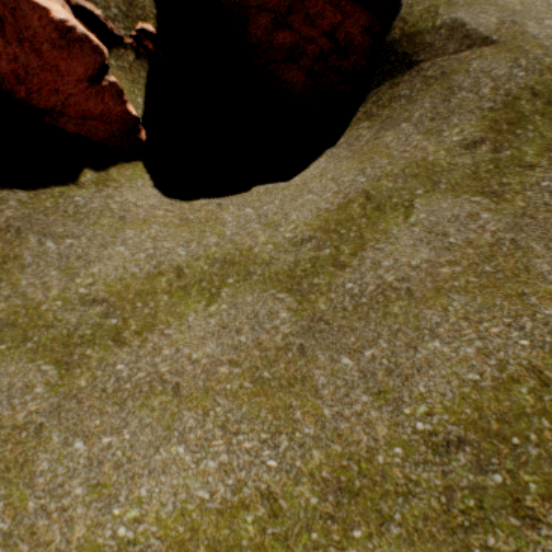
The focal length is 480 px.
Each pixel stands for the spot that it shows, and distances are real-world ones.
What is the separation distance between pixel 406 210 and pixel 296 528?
4206mm

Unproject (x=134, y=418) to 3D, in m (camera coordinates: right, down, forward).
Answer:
(-1.59, 1.55, 5.56)

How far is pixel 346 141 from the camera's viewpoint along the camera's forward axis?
9092mm

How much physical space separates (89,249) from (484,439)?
5642mm

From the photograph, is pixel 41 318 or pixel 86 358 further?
pixel 41 318

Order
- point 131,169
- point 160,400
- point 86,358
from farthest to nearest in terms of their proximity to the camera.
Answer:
1. point 131,169
2. point 86,358
3. point 160,400

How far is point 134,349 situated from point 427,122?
5.76m

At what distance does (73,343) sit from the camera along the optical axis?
6.22m

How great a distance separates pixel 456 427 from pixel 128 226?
525 centimetres

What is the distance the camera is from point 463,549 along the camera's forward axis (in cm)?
481

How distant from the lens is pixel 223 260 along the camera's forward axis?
706 cm

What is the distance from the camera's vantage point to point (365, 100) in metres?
9.36

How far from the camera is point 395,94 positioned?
880 cm

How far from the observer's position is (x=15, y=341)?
6257mm

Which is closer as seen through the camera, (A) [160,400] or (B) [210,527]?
(B) [210,527]

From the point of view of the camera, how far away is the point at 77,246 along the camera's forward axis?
7.22 m

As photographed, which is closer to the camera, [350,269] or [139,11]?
[350,269]

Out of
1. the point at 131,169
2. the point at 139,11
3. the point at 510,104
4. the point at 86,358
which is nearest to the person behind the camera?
the point at 86,358

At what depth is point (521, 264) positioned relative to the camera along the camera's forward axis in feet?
20.3

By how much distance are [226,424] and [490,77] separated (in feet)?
21.9

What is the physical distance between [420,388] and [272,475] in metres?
1.83

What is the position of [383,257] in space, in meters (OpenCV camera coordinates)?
(1.41, -0.29, 6.57)

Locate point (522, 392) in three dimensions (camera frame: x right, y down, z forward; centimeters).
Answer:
(247, 113, 534)
